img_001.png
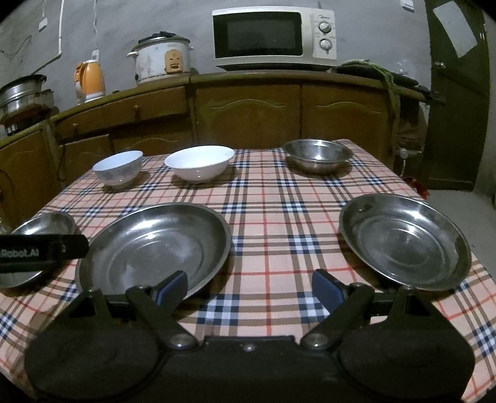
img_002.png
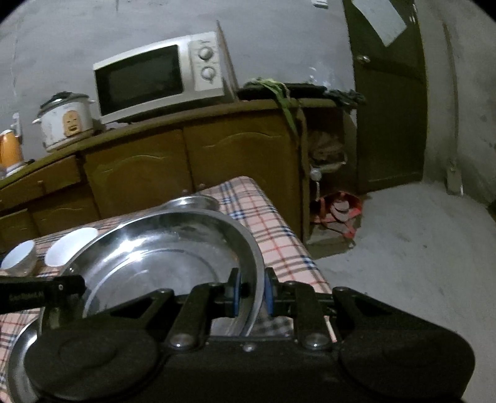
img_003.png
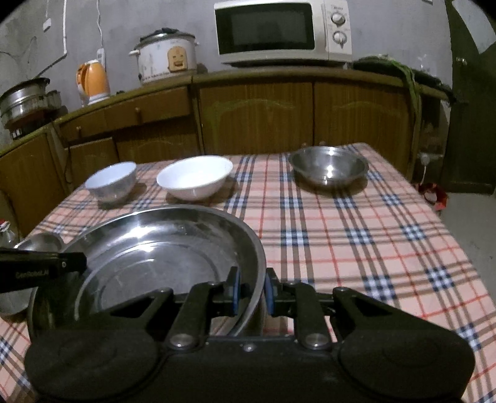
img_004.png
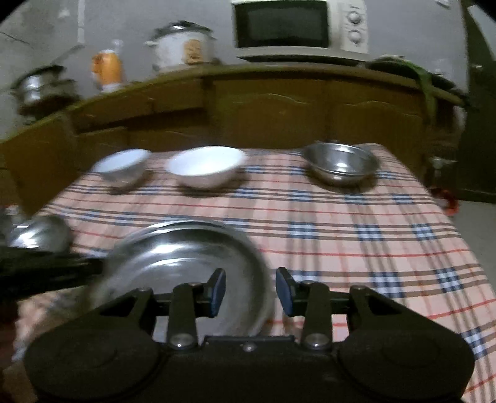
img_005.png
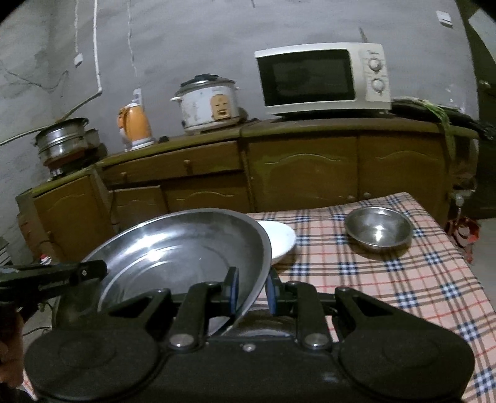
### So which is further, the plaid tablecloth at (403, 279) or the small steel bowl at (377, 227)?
the small steel bowl

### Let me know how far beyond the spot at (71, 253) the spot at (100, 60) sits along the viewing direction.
6.2 in

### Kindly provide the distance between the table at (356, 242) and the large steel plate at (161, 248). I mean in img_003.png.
10.3 in

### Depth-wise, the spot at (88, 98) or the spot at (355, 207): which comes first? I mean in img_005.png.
the spot at (355, 207)

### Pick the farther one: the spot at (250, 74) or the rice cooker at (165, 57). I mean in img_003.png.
the rice cooker at (165, 57)

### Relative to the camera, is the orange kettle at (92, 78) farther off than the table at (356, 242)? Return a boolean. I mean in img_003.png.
true

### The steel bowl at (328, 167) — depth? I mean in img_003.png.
19.5 in

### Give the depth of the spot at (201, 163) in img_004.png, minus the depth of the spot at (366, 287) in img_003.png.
9.5 in

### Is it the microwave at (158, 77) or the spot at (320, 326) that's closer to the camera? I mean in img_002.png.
the spot at (320, 326)

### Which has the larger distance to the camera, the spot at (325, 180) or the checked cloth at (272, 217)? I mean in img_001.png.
the spot at (325, 180)

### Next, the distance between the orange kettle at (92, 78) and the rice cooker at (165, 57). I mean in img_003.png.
15.6 in

